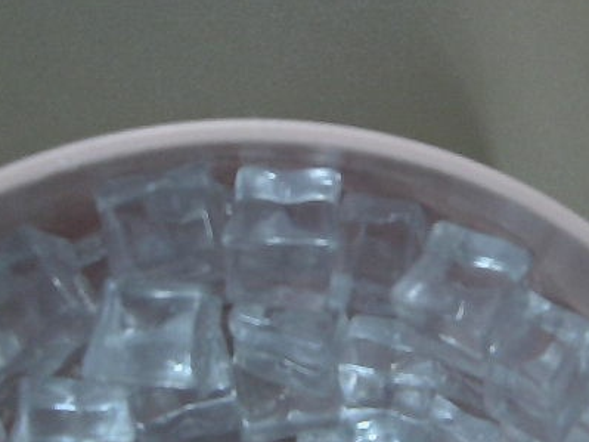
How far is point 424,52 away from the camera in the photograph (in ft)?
0.663

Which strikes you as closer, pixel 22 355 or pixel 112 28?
pixel 22 355

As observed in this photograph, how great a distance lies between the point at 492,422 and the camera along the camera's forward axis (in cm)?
16.6

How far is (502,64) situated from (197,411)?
13.2 centimetres

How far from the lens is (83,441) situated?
0.160 metres

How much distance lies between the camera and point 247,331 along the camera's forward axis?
0.492 ft

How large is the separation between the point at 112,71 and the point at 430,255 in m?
0.109

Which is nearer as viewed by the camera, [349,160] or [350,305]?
[349,160]

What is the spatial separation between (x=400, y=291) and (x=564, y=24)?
0.109 meters

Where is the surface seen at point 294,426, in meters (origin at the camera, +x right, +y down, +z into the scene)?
(0.000, 0.049, 0.169)

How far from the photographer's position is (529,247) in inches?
5.39

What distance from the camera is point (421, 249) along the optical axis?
150 millimetres

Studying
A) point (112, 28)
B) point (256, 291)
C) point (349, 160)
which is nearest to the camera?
point (349, 160)

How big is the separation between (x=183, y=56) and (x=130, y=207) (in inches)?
3.09

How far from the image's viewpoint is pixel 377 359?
6.29 inches

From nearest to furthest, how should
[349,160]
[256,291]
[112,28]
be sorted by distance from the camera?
[349,160] → [256,291] → [112,28]

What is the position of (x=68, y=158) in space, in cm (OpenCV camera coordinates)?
(-3.4, -1.0, 10.5)

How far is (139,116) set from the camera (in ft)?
0.662

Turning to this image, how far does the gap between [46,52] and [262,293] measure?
10.5 centimetres

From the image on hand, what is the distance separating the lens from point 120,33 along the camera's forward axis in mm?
197

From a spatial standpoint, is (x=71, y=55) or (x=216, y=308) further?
(x=71, y=55)

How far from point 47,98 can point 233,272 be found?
94 mm

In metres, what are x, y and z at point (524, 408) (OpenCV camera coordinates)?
(0.052, 0.043, 0.157)
